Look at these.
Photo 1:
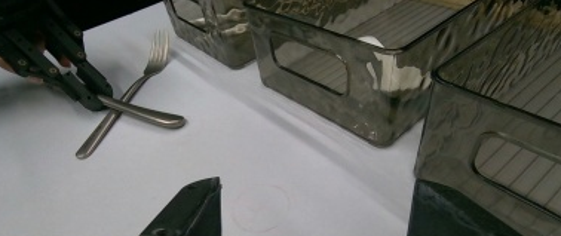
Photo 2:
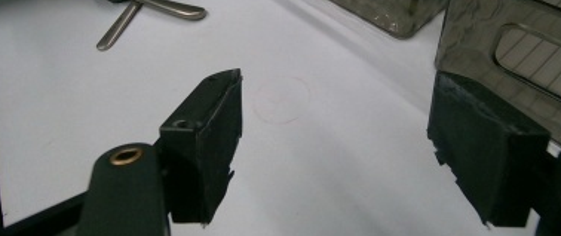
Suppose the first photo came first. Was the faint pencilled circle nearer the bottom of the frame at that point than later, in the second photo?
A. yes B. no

A

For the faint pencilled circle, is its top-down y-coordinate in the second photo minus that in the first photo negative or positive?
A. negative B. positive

A

